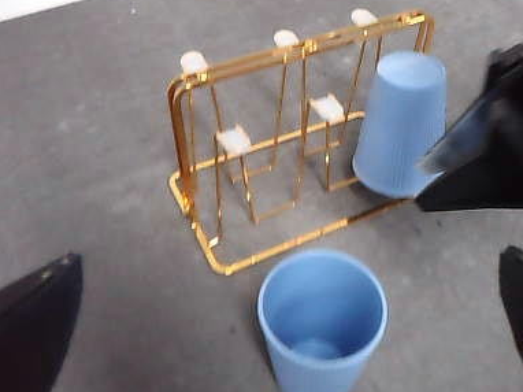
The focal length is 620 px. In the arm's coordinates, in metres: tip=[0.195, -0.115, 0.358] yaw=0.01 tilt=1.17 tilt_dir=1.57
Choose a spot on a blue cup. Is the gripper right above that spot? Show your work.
Blue cup: at (323, 309)
Going straight down, the gripper lands: below the image
Error right in the image ~ 0.030 m
Error up in the image ~ 0.175 m
Image right, in the arm's axes = (cos(yaw), sin(yaw)) = (cos(0.01), sin(0.01)) = (1.000, 0.010)
Image up, in the arm's axes = (-sin(yaw), cos(yaw)) = (-0.010, 1.000)
Move = error right * image right + error up * image up = 0.030 * (1.000, 0.010) + 0.175 * (-0.010, 1.000) = (0.028, 0.175) m
Target = tip + move = (0.195, -0.115) + (0.028, 0.175) = (0.223, 0.060) m
Distance to move = sqrt(0.028**2 + 0.175**2) = 0.177 m
Lined up (within 0.02 m)? 0.177 >= 0.02, so no
